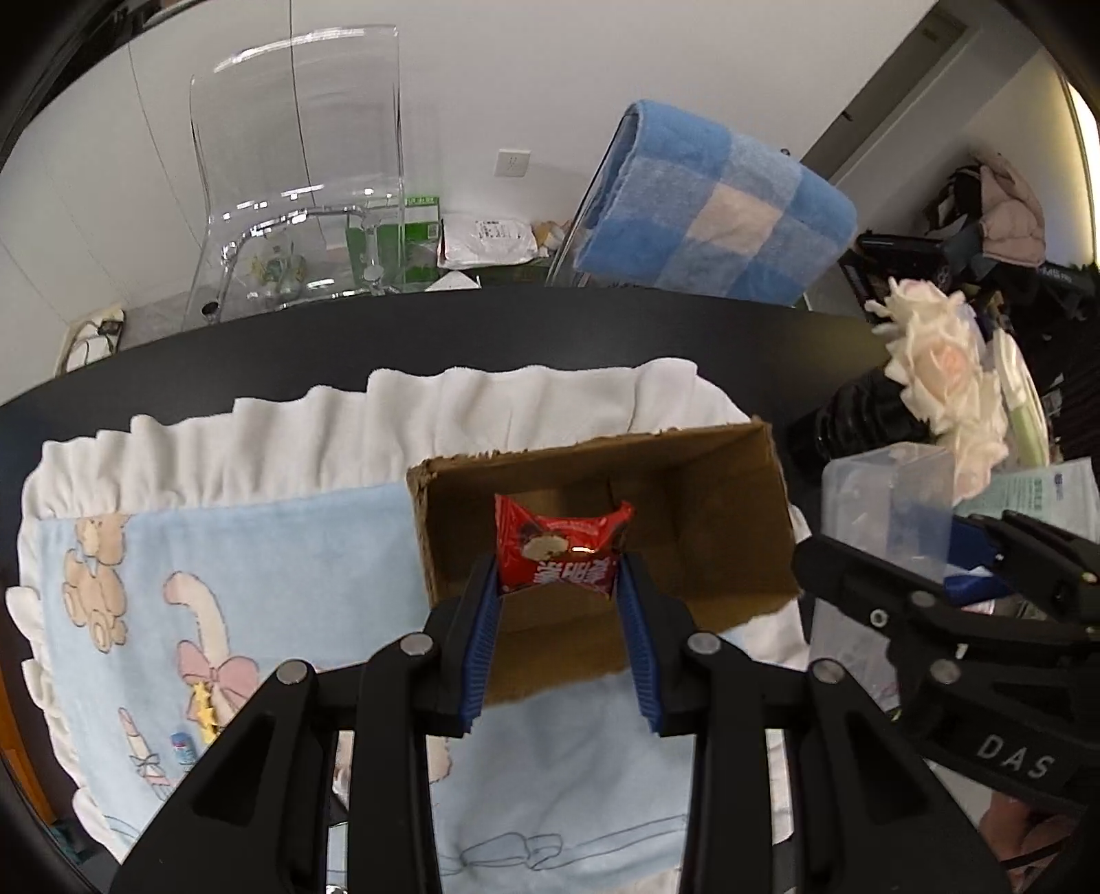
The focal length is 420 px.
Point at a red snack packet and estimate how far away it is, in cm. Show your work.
Position in the image: (536, 547)
Endpoints: (497, 543), (618, 549)
Apparent span = sqrt((618 - 497)**2 + (549 - 543)**2) = 121 px
Real span ~ 3.1 cm
Distance from the camera = focal length * real span / apparent span = 420 * 3.1 / 121 = 10.8 cm
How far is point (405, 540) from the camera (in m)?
0.260
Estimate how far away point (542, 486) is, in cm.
26.4
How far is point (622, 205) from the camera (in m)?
0.448
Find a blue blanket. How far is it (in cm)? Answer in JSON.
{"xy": [700, 209], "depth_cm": 45.7}
